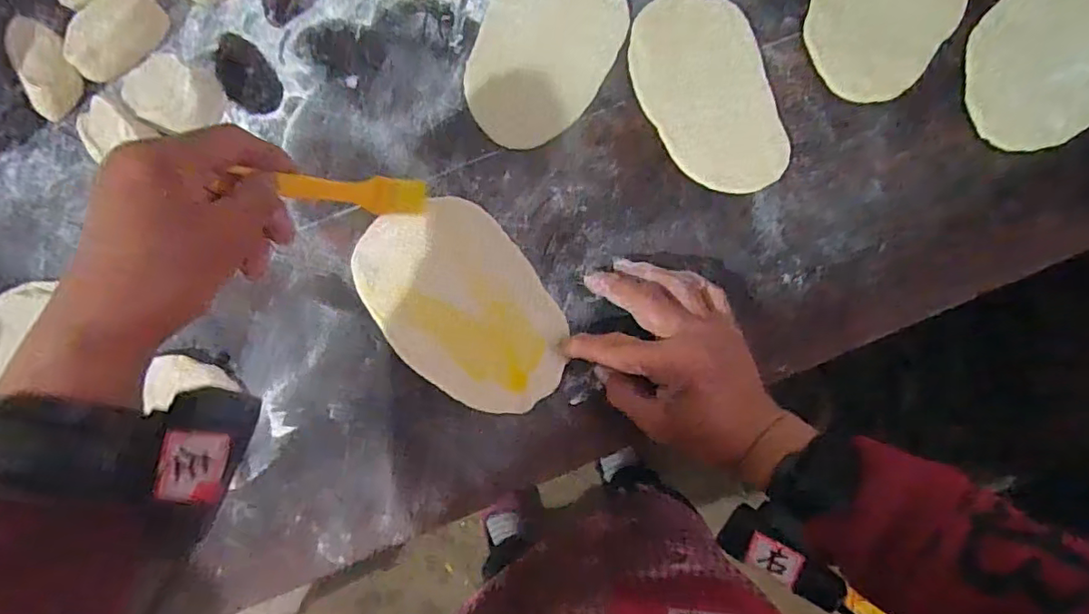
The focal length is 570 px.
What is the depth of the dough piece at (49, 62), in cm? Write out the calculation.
Edges: (16, 15), (67, 114)
Physical size ≈ 7.8 cm
Size in pixels = sqrt((67 - 16)^2 + (114 - 15)^2) = 111 px
Depth = focal length * physical size / size in pixels = 570 * 7.8 / 111 = 40.1 cm
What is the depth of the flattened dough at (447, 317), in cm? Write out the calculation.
Edges: (384, 214), (530, 410)
Physical size ≈ 16.4 cm
Size in pixels = sqrt((530 - 384)^2 + (410 - 214)^2) = 244 px
Depth = focal length * physical size / size in pixels = 570 * 16.4 / 244 = 38.3 cm
